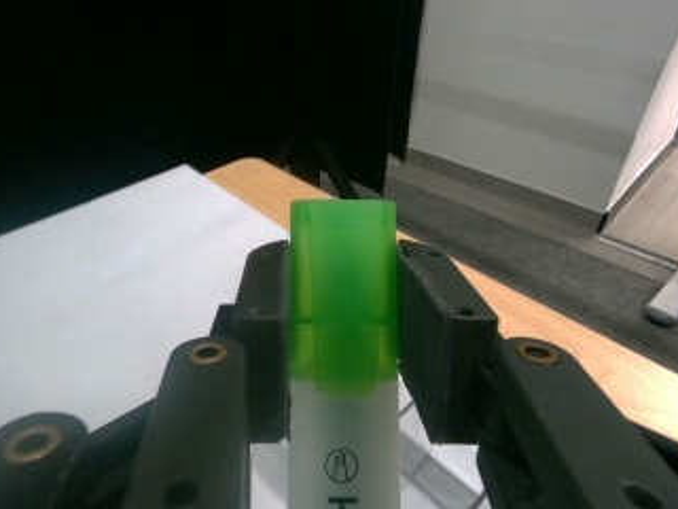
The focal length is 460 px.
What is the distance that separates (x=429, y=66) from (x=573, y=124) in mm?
545

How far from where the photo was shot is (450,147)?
184.4 centimetres

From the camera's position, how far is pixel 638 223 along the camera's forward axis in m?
1.673

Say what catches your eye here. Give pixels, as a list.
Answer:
- highlighter pen (342, 350)

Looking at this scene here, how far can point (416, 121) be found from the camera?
74.46 inches

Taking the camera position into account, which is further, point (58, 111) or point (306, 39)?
point (306, 39)

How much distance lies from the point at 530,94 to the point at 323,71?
0.719m

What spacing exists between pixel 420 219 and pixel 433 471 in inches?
57.30

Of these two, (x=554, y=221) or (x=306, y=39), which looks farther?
(x=554, y=221)

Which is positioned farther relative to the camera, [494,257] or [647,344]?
[494,257]

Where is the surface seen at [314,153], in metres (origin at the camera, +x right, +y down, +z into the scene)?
(-0.080, -0.321, 1.466)

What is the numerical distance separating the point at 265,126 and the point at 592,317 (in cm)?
103.4

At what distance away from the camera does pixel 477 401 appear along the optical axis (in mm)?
74

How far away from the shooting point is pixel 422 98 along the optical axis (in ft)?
5.975

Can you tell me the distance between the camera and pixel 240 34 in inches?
41.48

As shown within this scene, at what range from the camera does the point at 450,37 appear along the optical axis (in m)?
1.636

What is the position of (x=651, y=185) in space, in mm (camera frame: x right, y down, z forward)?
(1216, -270, 1891)

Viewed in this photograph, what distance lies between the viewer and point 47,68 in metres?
0.729
